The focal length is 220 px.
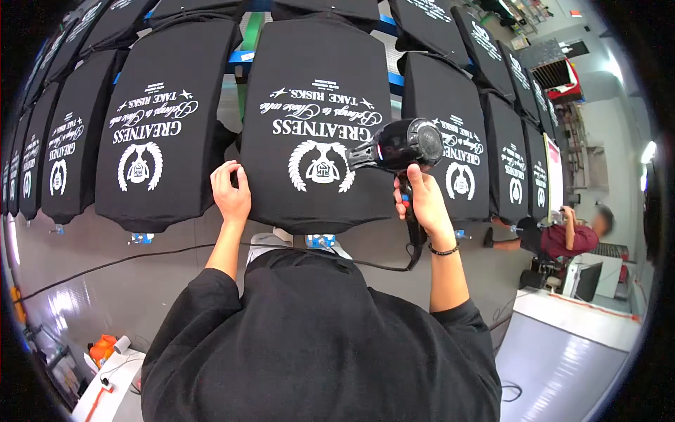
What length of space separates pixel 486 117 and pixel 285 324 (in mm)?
1095

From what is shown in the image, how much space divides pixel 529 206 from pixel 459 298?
1.17 m

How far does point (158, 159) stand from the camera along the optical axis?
0.41m

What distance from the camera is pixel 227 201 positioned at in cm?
40.6

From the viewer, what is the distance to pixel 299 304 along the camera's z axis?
0.26 meters

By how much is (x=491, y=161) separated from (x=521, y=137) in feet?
1.60

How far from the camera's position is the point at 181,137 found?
16.90 inches

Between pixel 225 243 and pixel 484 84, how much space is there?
1.26m

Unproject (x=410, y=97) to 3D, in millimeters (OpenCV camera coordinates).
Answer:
(270, -389, 626)

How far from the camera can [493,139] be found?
754 millimetres

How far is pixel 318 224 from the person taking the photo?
21.59 inches

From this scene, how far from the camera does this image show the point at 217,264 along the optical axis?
38.0cm

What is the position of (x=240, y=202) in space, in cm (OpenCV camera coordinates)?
(-19.0, -1.8, 42.5)

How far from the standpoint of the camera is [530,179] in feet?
2.95

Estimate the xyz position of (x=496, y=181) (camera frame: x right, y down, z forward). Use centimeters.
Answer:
(75.2, -13.6, 76.7)

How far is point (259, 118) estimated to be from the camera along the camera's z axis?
19.11 inches
